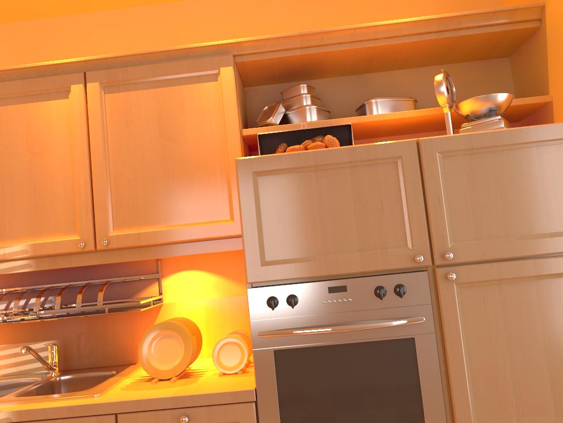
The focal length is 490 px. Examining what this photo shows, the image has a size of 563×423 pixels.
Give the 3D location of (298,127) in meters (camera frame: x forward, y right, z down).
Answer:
(1.91, 0.07, -0.33)

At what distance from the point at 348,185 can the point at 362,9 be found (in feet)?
3.56

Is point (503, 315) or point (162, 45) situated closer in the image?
point (503, 315)

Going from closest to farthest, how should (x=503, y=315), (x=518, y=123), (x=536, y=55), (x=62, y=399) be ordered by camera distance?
1. (x=503, y=315)
2. (x=62, y=399)
3. (x=536, y=55)
4. (x=518, y=123)

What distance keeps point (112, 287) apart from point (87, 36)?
1181mm

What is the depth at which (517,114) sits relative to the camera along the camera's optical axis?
79.6 inches

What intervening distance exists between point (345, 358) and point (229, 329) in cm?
75

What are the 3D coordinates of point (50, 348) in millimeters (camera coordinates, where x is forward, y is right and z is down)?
(2041, -968, 572)

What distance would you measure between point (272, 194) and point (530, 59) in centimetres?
126

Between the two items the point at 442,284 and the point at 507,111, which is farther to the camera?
the point at 507,111

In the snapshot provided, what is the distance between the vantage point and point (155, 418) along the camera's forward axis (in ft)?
5.05

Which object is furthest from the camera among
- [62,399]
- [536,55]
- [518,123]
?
[518,123]

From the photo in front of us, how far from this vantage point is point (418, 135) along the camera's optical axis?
2180 millimetres

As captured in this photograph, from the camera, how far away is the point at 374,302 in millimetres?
1539

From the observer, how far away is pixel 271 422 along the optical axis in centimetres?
152

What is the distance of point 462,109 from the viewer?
1701 mm

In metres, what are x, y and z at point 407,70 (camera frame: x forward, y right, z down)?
(2.21, 0.57, -0.64)

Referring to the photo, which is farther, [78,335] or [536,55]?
[78,335]

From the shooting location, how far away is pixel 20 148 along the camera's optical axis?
1.94 metres

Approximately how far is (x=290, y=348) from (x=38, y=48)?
1857mm

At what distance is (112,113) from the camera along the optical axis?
1928 millimetres

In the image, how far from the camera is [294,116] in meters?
2.00

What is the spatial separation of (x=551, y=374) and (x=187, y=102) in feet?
5.16
